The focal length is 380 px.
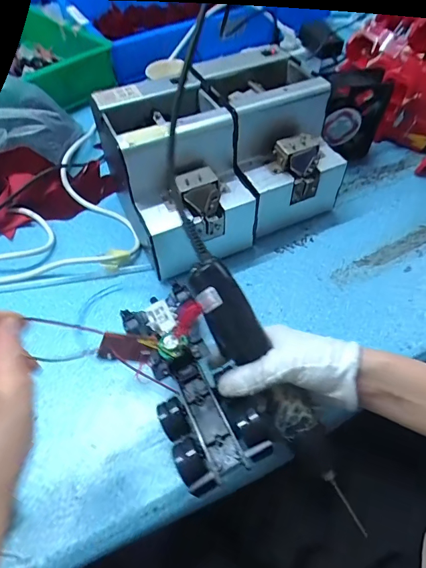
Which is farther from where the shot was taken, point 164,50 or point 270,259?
point 164,50

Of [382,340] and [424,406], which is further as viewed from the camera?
[382,340]

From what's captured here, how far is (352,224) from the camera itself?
0.497 metres

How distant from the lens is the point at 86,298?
435 mm

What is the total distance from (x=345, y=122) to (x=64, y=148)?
1.305 feet

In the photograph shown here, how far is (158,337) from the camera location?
0.336 meters

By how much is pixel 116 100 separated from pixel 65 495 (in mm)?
386

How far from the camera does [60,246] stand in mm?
480

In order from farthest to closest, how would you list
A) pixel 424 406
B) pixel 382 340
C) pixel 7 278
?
pixel 7 278 → pixel 382 340 → pixel 424 406

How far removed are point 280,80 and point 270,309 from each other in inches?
11.31

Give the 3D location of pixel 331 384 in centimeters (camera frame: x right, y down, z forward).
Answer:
(9.3, 7.9, 29.7)

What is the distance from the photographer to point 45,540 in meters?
0.293

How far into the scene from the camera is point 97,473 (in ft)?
1.061

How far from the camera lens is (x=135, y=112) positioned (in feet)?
1.430

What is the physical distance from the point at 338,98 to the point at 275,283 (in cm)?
26.8

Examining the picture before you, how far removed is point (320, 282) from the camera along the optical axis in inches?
17.38

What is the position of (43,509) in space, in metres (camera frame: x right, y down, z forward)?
(-0.137, 0.183, 0.307)

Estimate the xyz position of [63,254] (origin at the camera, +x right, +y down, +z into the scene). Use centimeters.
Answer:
(-18.6, -3.7, 47.1)

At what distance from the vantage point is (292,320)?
0.410 meters

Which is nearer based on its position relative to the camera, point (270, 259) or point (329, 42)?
point (270, 259)

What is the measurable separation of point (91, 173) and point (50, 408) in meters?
0.322

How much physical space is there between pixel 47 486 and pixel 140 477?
0.078 metres

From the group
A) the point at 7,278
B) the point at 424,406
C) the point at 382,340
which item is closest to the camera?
the point at 424,406
